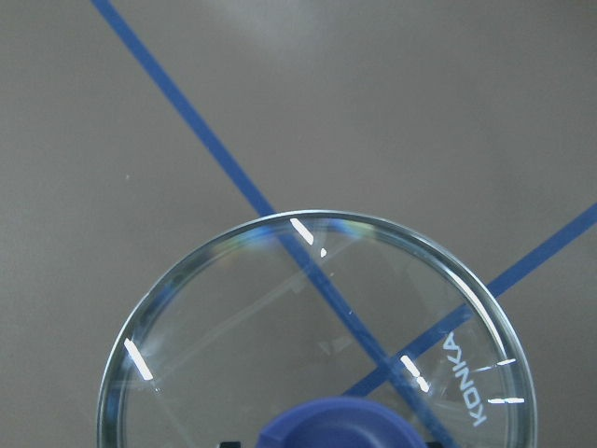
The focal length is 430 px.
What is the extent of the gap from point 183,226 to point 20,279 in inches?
4.56

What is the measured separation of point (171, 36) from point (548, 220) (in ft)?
0.89

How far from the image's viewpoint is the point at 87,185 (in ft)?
0.94

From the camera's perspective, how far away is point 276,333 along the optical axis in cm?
27.8

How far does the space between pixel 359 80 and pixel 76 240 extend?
21.3 centimetres

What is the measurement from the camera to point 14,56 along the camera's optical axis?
292 mm

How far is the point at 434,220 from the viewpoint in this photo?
27.6 cm

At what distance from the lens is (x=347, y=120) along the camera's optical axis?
280 mm

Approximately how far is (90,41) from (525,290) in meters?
0.33

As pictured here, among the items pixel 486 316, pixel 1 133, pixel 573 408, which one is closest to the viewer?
pixel 486 316

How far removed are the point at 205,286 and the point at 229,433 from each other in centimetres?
9.1

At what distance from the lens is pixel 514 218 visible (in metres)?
0.27

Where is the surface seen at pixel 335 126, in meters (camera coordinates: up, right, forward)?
(0.064, 0.024, 0.280)

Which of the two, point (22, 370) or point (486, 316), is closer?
point (486, 316)

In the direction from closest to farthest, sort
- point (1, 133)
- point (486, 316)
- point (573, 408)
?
1. point (486, 316)
2. point (573, 408)
3. point (1, 133)

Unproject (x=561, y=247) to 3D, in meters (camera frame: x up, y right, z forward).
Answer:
(-0.014, 0.165, 0.272)

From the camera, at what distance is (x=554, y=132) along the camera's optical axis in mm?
273

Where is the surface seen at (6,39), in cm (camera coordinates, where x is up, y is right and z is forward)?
(12.7, -19.8, 29.2)

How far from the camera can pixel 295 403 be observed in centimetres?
27.3

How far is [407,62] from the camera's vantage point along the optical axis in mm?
279

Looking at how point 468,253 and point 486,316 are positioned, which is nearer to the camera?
point 486,316

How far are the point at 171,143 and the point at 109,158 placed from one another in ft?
0.14

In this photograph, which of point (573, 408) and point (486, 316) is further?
point (573, 408)
